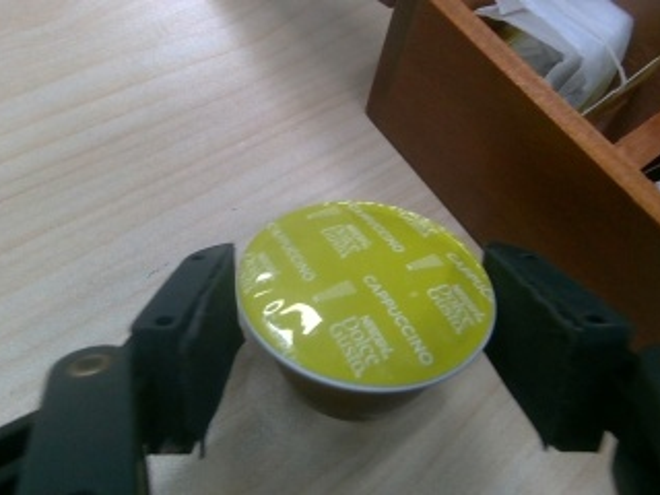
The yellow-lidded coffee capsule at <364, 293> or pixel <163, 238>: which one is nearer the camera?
yellow-lidded coffee capsule at <364, 293>
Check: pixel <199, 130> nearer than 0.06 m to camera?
No.
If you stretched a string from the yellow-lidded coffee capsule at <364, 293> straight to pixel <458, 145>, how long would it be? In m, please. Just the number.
0.066
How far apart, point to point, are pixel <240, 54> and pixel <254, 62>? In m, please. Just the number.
0.006
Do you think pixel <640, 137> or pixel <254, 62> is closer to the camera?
pixel <640, 137>
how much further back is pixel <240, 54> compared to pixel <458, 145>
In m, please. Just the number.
0.034
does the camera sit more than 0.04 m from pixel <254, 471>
Yes.
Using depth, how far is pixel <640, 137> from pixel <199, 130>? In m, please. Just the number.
0.119
